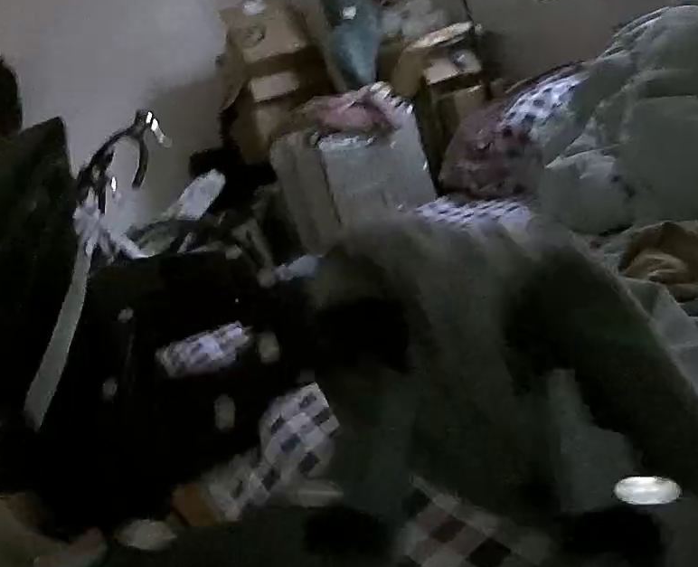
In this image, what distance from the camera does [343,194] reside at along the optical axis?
1.66 m

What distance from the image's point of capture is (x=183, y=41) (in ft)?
7.04

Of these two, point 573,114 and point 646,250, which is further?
point 573,114

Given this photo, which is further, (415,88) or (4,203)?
(415,88)

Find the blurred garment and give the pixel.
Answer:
(488, 338)

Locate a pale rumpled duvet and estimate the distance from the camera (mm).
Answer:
(678, 112), 616 mm

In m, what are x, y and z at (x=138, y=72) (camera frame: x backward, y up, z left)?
(-2.081, 0.830, 0.910)

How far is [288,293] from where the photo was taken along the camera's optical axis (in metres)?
0.20

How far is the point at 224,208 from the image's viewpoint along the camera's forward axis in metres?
2.08

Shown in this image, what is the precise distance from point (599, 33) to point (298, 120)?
39.07 inches

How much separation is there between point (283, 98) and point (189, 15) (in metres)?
0.69

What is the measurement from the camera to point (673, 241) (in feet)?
1.57

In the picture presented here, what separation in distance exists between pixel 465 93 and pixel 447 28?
10.83 inches

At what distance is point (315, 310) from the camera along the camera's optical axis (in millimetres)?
194

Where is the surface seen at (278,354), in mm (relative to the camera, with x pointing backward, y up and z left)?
(-190, -24, 25)

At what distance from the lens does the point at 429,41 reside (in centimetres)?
173.1

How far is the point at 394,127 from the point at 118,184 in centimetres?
115.5

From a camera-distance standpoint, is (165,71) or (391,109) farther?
(165,71)

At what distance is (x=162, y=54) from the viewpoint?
2.11 meters
